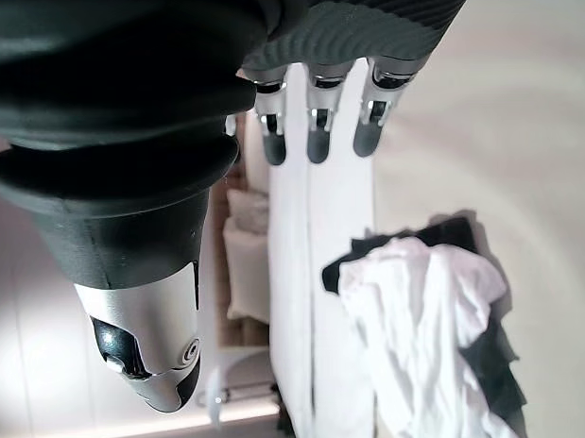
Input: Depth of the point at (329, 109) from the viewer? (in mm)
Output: The camera is 145 mm from the point at (329, 109).
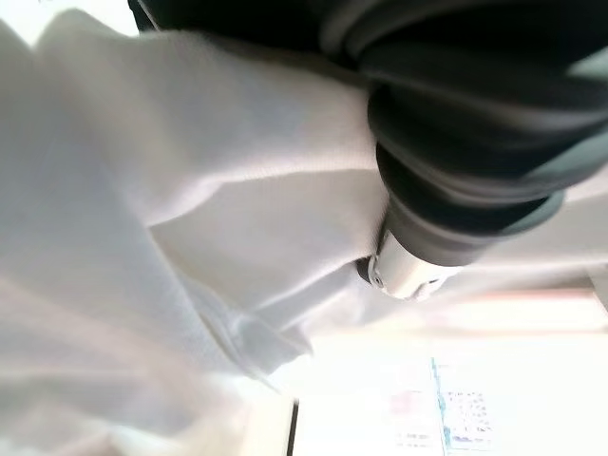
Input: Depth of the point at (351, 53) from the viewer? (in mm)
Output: The camera is 61 mm from the point at (351, 53).
